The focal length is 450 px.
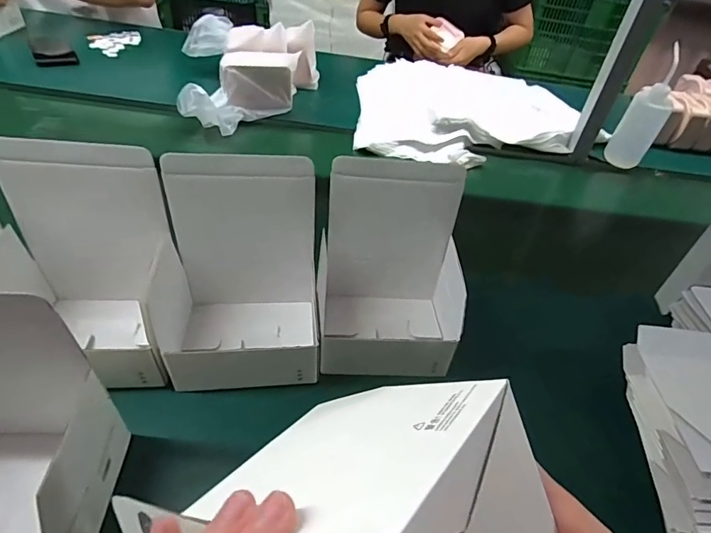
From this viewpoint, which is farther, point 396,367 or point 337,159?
point 396,367

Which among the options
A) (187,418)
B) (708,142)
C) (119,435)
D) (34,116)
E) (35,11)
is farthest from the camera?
(35,11)

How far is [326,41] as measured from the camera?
7.414 feet

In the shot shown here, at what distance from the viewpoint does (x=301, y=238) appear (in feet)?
1.644

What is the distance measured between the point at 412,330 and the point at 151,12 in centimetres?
135.9

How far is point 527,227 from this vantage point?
0.982 metres

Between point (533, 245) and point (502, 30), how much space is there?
0.760m

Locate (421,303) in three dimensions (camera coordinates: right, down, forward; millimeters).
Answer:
(86, 47, 579)

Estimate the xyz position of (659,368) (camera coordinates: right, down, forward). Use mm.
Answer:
(317, 106, 444)

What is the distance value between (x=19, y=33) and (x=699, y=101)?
158.0 centimetres

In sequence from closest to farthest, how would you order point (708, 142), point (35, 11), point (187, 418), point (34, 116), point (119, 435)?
point (119, 435) → point (187, 418) → point (34, 116) → point (708, 142) → point (35, 11)

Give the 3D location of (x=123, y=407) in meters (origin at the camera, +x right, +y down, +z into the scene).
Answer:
(-0.222, 0.136, 0.452)

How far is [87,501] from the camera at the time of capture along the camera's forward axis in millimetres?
359

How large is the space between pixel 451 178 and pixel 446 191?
0.62 inches

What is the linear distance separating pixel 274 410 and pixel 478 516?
0.330 metres

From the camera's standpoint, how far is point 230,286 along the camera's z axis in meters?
0.545

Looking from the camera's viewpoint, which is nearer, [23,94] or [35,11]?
[23,94]

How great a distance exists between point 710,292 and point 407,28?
1081 millimetres

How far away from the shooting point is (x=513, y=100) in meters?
1.095

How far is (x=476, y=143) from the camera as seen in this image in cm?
92.0

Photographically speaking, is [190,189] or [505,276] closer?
[190,189]

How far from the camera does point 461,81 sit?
112.1 centimetres

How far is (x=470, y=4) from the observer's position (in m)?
1.301
